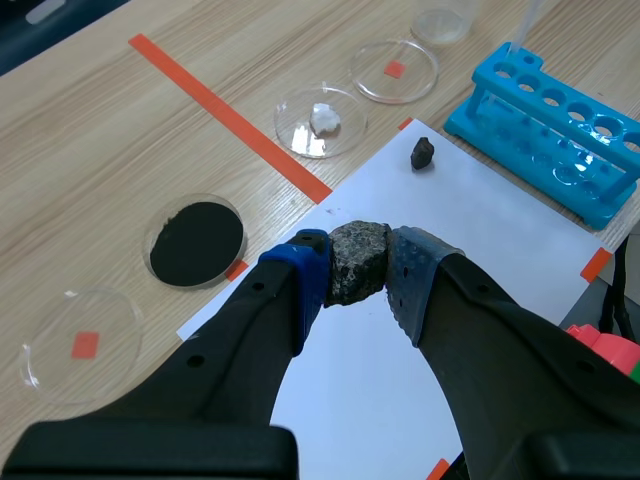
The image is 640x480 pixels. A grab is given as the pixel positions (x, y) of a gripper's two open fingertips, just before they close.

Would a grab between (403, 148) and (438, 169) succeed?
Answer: Yes

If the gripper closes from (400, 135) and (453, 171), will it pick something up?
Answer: Yes

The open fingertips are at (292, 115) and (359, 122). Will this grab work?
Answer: Yes

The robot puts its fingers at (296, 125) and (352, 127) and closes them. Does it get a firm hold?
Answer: Yes

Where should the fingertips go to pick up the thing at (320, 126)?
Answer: [[299, 124], [349, 121]]

